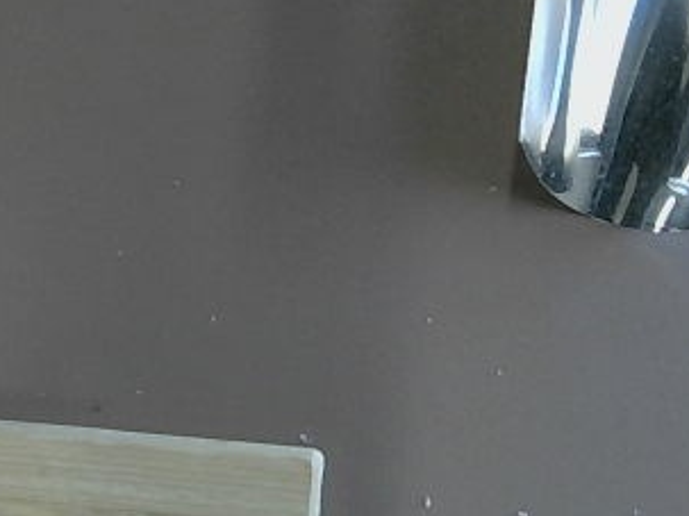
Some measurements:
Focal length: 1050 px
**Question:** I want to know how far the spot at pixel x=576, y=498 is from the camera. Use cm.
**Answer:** 31.9 cm

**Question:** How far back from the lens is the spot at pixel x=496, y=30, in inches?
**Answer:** 12.7 in

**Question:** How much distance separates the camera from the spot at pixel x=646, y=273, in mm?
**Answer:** 317 mm

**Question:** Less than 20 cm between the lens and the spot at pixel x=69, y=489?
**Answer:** nope

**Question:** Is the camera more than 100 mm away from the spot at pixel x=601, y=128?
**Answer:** yep

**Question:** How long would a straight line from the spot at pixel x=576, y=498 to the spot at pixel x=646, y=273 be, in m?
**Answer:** 0.072 m

